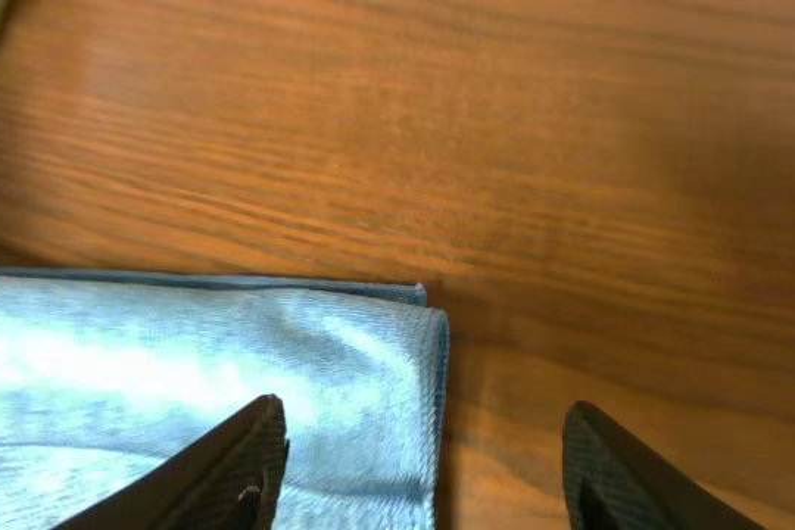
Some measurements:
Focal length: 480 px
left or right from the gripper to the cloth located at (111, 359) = left
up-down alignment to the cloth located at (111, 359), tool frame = 3 cm down
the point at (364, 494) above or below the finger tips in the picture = below
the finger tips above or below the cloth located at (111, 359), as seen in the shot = below
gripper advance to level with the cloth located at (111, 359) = 7 cm
